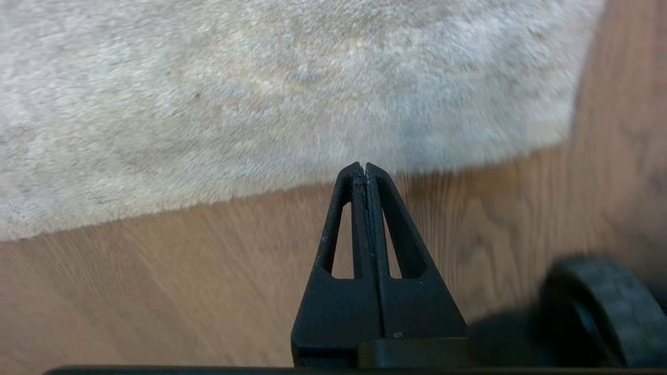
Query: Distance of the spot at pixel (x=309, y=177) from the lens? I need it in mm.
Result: Close to 347 mm.
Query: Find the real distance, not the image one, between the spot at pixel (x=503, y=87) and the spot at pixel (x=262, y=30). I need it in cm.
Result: About 21.0 cm.
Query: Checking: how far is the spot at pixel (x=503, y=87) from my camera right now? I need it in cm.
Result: 29.2 cm.
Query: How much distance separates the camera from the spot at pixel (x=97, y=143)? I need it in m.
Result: It's 0.318 m away.
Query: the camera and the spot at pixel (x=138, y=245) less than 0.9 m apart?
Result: Yes
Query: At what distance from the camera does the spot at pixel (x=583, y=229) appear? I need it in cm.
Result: It's roughly 42.2 cm from the lens.
